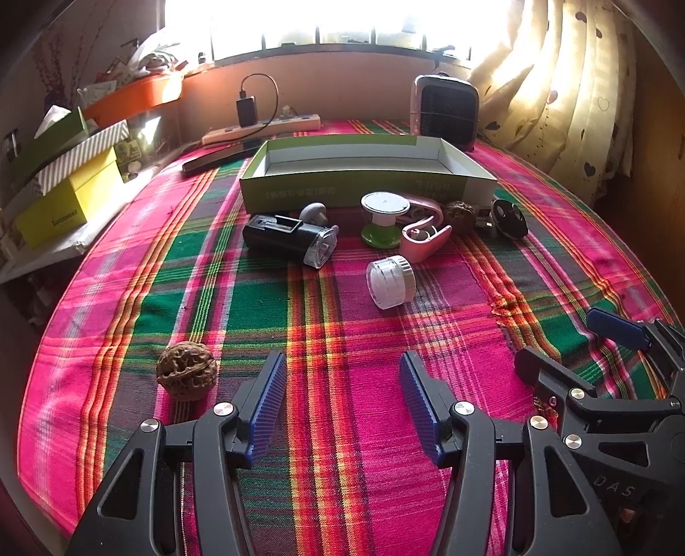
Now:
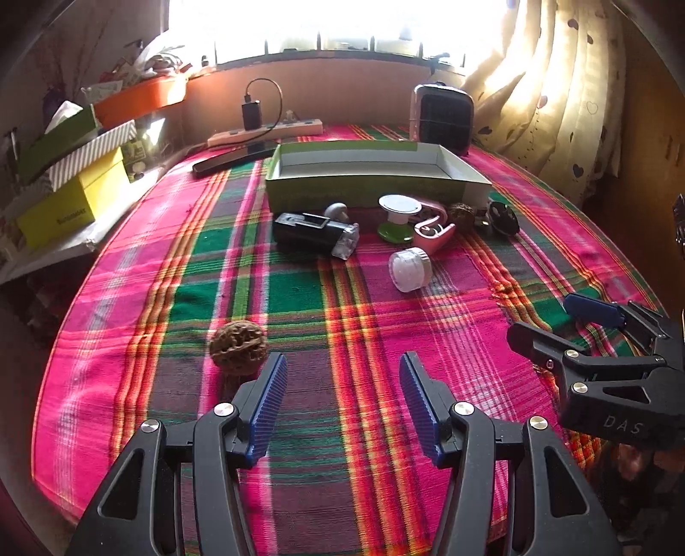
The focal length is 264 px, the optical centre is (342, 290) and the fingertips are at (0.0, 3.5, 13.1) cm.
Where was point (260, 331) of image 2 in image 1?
[205, 354]
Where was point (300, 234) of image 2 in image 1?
[270, 239]
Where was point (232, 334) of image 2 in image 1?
[173, 358]
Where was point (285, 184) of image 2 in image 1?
[262, 183]
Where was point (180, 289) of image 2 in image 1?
[146, 299]
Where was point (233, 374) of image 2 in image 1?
[179, 400]
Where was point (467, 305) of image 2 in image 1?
[459, 325]
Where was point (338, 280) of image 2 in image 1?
[307, 293]
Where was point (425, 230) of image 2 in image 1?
[415, 233]
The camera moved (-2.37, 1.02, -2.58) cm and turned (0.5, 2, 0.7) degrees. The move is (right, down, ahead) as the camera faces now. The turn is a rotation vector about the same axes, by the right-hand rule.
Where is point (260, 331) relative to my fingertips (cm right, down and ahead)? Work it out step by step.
In image 1: (205, 354)
Lens distortion: too large to triangulate
Depth: about 13.1 cm
Right of the camera = (x - centre x) * depth / focal length = (260 - 342) * 13.1 / 264 = -4.1 cm
Down from the camera = (y - centre y) * depth / focal length = (331 - 290) * 13.1 / 264 = 2.0 cm
From the fingertips = (right, down, depth) - fingertips = (-4.1, 2.0, 13.1) - (0.0, 3.5, 13.1) = (-4.1, -1.5, 0.0) cm
Would closing now pinch that exact spot? maybe
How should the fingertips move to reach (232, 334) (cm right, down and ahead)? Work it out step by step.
In image 1: (173, 358)
Lens distortion: too large to triangulate
Depth: about 12.0 cm
Right of the camera: about -5.4 cm
Down from the camera: about 2.1 cm
From the fingertips = (right, down, depth) - fingertips = (-5.4, 2.1, 12.0) - (0.0, 3.5, 13.1) = (-5.4, -1.4, -1.1) cm
Would closing now pinch that exact spot? no
